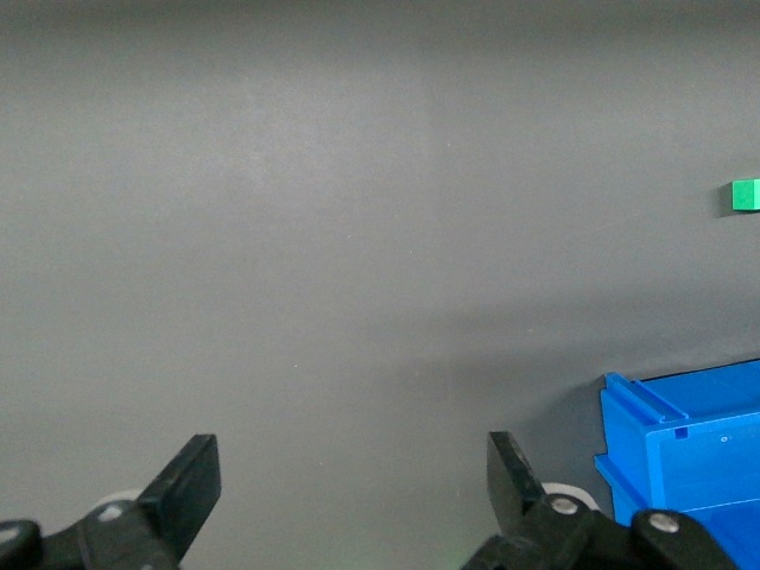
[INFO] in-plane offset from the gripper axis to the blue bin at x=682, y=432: 309 mm to the right, 106 mm down.
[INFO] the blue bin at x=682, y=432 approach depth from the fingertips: 285 mm.
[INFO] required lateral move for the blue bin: Right.
